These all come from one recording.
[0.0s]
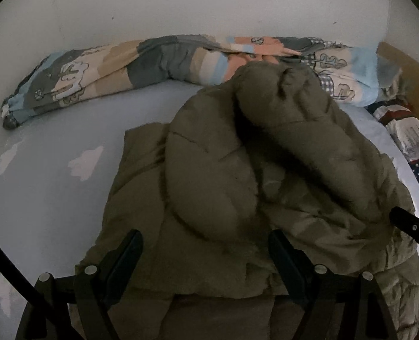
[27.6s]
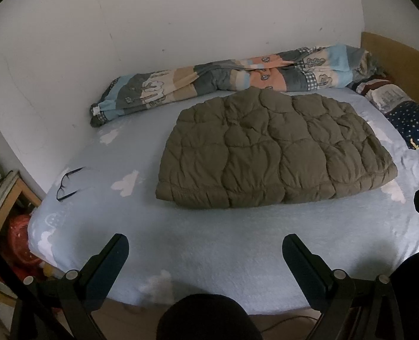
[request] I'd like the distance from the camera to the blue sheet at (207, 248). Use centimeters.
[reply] Depth: 30.4 cm.
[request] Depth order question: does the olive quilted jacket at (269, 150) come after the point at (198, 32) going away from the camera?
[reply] No
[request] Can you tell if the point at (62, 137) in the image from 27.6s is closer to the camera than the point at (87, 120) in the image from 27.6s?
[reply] Yes
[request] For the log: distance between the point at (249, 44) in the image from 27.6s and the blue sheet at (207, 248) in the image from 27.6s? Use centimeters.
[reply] roughly 127.2 cm
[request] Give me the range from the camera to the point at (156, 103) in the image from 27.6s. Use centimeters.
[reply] It's about 85.4 cm away.
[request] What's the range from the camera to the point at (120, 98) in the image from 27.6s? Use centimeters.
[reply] Close to 83.6 cm.
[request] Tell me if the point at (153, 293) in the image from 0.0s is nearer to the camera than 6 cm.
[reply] No
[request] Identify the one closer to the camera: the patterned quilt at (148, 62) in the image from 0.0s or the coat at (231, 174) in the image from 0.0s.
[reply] It's the coat.
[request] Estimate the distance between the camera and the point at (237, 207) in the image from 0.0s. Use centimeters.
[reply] 12.9 cm.
